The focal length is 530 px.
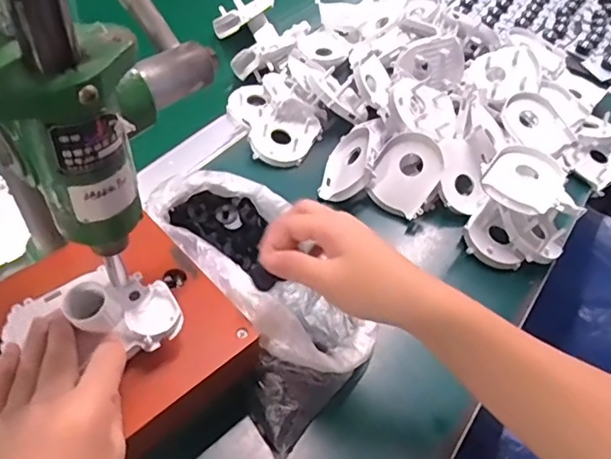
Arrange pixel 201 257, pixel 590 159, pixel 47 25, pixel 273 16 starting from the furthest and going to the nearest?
pixel 273 16 → pixel 590 159 → pixel 201 257 → pixel 47 25

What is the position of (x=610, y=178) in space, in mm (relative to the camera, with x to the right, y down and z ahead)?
(348, -58, 600)

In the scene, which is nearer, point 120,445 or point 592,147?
point 120,445

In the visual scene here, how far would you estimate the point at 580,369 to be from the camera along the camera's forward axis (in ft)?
1.117

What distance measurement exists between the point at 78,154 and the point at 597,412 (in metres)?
0.337

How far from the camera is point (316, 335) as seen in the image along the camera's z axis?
1.469 feet

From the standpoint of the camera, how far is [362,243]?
0.344 m

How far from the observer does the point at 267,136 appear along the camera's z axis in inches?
22.46

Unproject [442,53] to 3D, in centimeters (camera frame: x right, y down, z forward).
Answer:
(16.1, -20.6, 62.1)

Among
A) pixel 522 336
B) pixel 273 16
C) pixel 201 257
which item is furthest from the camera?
pixel 273 16

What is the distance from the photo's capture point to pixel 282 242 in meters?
0.370

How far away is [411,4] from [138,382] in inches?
24.20

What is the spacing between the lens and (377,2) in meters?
0.753

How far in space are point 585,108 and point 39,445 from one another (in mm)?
628

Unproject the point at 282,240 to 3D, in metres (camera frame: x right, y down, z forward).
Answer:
(-0.016, 0.008, 0.369)

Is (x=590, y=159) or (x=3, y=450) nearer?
(x=3, y=450)

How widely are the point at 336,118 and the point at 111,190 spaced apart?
0.388 meters

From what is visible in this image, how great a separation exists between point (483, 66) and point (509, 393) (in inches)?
16.46

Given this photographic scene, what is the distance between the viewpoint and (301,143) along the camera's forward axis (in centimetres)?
58.5

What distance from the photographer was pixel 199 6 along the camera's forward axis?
1.517 meters

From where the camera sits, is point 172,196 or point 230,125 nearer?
point 172,196

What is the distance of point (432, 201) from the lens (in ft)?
1.806

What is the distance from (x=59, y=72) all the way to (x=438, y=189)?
0.394 m
